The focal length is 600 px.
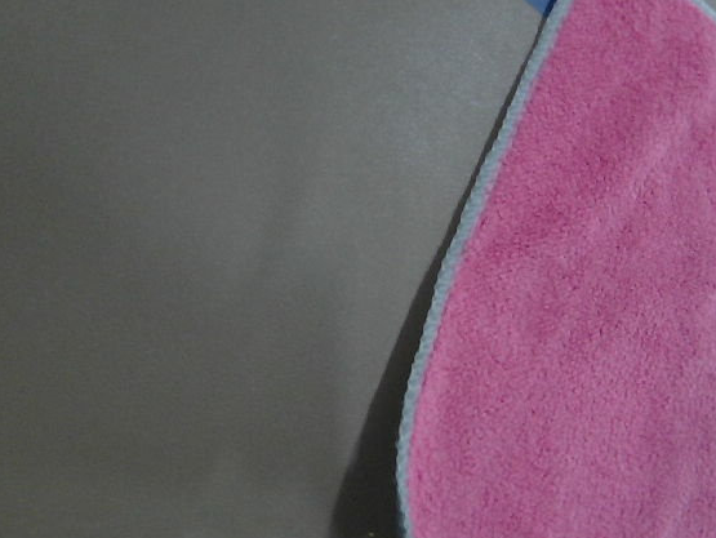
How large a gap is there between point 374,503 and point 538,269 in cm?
9.1

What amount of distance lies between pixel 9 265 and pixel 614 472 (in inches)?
7.83

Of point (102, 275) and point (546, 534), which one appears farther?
point (546, 534)

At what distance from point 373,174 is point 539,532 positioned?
128 millimetres

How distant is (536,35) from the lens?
8.06 inches

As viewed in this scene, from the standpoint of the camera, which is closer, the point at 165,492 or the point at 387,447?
the point at 165,492

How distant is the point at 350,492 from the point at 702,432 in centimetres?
14.6

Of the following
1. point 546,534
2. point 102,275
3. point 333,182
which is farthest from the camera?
point 546,534

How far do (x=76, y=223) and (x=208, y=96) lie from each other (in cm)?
4.7

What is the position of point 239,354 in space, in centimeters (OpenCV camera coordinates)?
(-3.2, 2.3, 16.1)

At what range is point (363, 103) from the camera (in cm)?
17.8

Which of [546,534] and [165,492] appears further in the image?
[546,534]

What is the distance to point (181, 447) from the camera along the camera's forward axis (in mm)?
155

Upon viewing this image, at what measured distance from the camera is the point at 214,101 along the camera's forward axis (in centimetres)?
16.1

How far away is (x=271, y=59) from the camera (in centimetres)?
16.7

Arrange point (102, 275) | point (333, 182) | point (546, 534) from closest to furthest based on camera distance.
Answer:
1. point (102, 275)
2. point (333, 182)
3. point (546, 534)

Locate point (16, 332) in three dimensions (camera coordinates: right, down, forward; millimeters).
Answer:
(-80, 15, 141)

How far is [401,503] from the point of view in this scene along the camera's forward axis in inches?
6.86

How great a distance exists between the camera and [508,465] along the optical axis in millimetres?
191

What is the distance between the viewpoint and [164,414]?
6.04 inches

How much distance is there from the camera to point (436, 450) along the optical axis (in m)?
0.181

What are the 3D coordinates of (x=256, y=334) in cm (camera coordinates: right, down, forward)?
(-2.8, 1.8, 16.3)

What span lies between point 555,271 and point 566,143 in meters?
0.044
